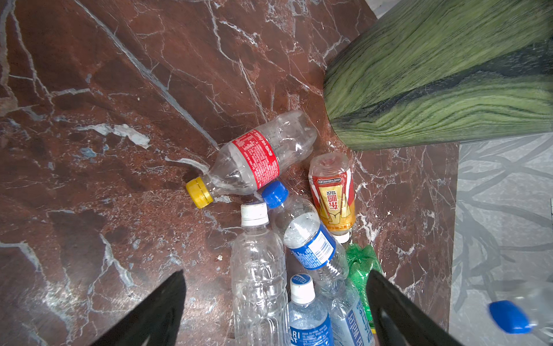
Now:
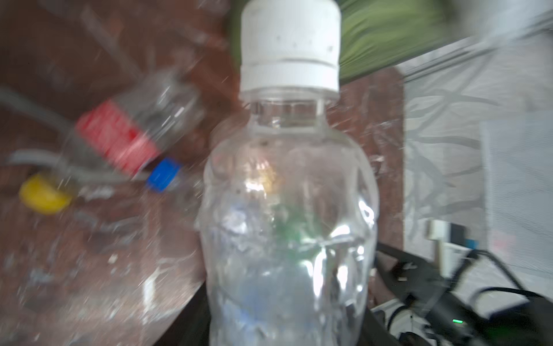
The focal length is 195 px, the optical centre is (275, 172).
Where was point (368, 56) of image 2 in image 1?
[470, 128]
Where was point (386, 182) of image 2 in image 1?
[437, 240]
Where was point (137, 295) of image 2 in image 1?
[229, 297]
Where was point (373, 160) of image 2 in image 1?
[427, 215]
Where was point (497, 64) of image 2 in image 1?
out of view
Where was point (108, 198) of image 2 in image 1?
[226, 206]
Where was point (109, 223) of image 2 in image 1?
[222, 227]
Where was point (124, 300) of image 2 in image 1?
[220, 298]
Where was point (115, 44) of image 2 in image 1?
[253, 86]
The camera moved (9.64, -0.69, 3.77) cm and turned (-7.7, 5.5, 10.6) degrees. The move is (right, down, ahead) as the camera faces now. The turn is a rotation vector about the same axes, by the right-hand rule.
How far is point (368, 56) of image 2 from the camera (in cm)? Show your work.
Same point in image 1: (470, 128)
Lens distortion: small, but non-square pixels can throw off triangulation
Depth ≈ 20.0 cm
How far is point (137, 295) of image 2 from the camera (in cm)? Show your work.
Same point in image 1: (229, 297)
Lens distortion: small, but non-square pixels can throw off triangulation
Depth ≈ 21.4 cm
